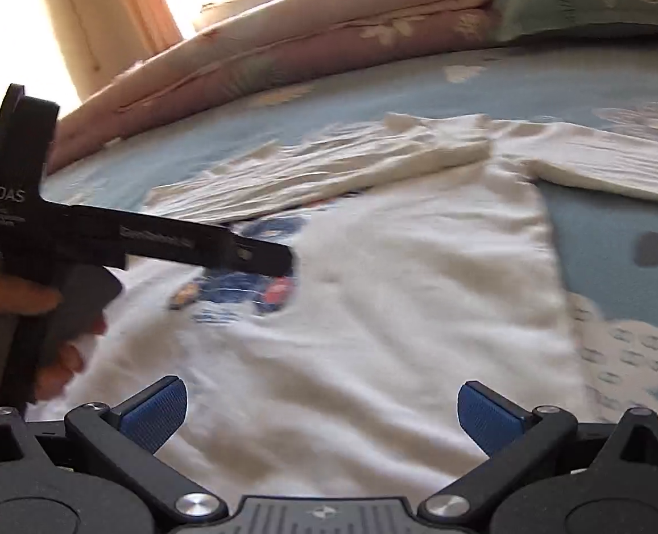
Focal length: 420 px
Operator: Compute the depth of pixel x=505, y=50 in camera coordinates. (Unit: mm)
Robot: about 706 mm
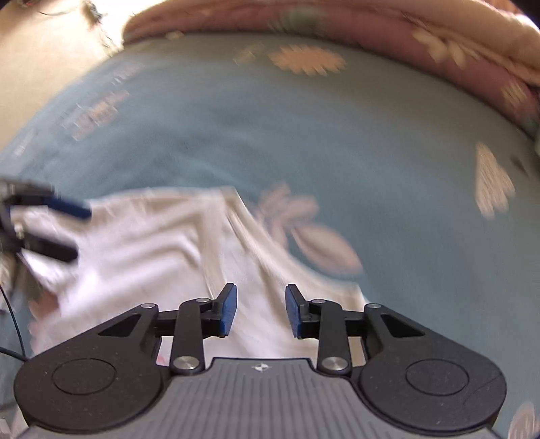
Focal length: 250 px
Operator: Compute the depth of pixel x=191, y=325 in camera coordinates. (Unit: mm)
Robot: about 77 mm
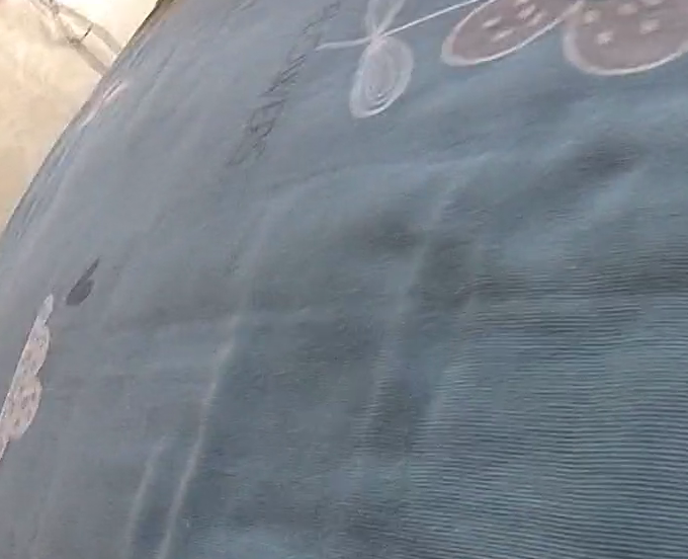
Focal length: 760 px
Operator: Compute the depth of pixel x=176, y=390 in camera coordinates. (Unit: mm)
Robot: about 352 mm
